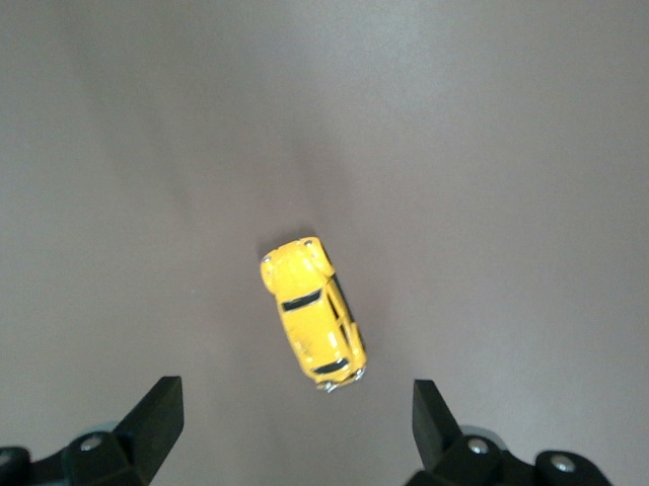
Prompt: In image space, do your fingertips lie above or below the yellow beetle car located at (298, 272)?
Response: below

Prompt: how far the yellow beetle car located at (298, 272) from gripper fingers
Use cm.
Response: approximately 11.1 cm

